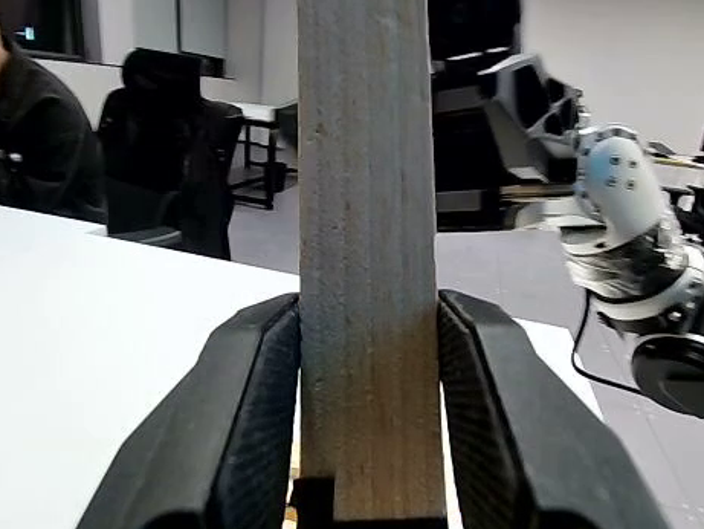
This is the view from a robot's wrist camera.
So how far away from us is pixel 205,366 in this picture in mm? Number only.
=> 72
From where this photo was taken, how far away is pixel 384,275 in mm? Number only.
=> 91
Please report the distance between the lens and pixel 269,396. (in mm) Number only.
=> 72
